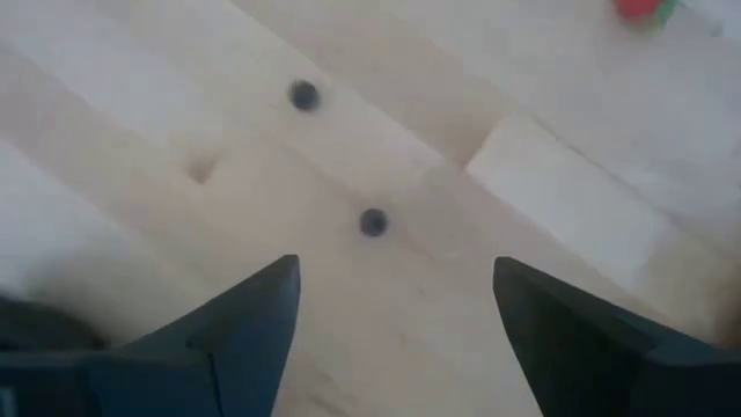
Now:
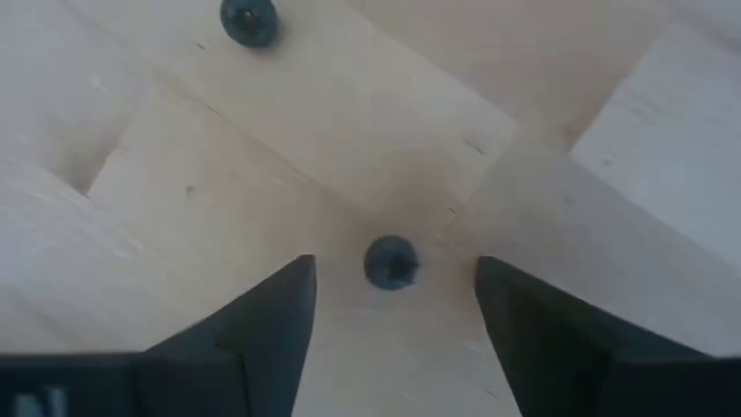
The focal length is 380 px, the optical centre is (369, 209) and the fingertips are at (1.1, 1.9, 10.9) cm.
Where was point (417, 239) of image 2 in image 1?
[387, 209]
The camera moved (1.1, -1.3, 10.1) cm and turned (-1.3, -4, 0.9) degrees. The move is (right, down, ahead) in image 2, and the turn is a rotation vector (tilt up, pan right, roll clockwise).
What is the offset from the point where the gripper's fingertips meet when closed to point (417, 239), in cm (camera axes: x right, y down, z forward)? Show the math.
In image 1: (387, 209)
Lens distortion: small
Corrected for the turn = (387, 209) rotated by (1.3, 4, -0.9) degrees = (414, 200)
Disparity in y = 200 - 239 = -39 px
Pixels from centre = 200 - 209 = -9 px
Depth = (focal length * move down - pixels from centre * move ahead) / disparity = (380 * (-1.3) - (-9) * 10.1) / (-39) = (-494 - (-90.9)) / (-39) = -403.1 / (-39) = 10.3 cm
Right of the camera = (x - centre x) * depth / focal length = (417 - 369) * 10.3 / 380 = 1.3 cm
Down from the camera = (y - centre y) * depth / focal length = (239 - 209) * 10.3 / 380 = 0.8 cm
Offset = (right, down, depth) - fingertips = (1.3, 0.8, 10.3) - (1.1, 1.9, 10.9) = (0.2, -1.1, -0.6) cm
Between the fingers? maybe
